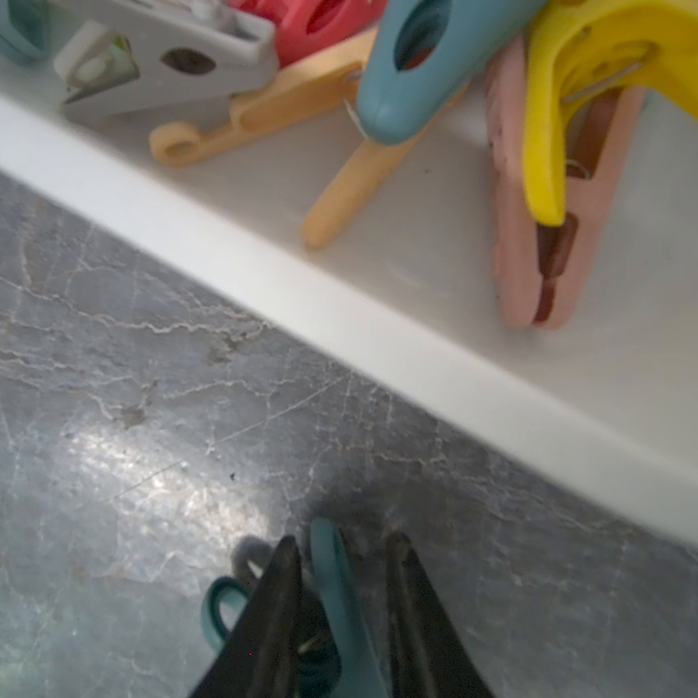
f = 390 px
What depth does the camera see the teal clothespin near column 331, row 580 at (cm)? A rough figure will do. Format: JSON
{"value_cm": 9}
